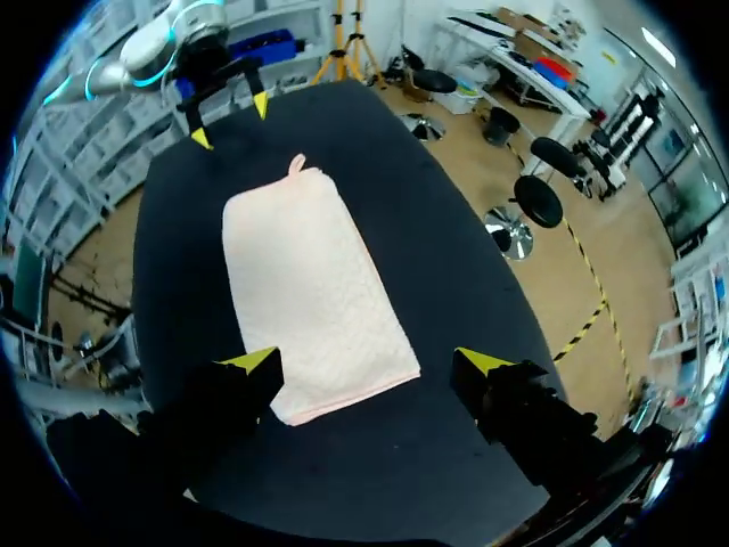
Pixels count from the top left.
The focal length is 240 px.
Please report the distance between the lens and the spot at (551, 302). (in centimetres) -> about 107.9 cm
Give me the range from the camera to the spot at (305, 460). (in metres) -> about 0.246 m
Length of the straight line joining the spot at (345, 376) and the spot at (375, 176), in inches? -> about 13.3 in
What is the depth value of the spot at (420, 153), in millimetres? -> about 442 mm
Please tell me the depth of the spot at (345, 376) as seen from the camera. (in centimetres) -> about 26.9 cm
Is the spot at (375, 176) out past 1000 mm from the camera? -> no
